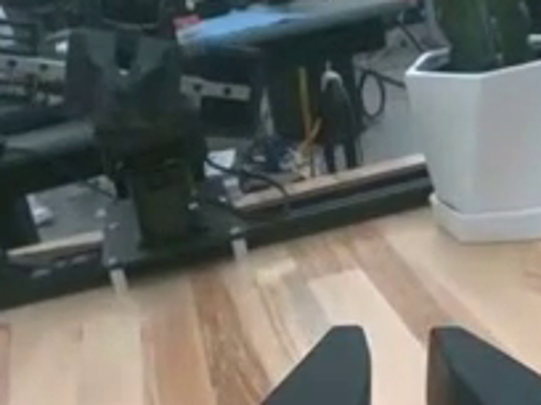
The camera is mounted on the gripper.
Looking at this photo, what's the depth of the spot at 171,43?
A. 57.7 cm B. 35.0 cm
A
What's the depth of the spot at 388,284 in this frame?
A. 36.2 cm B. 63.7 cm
B
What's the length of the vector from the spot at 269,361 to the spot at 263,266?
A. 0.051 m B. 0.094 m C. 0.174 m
C
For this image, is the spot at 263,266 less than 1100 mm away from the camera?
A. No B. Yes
B
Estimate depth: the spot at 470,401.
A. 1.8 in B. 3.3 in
B
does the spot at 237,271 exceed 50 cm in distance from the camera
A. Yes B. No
A
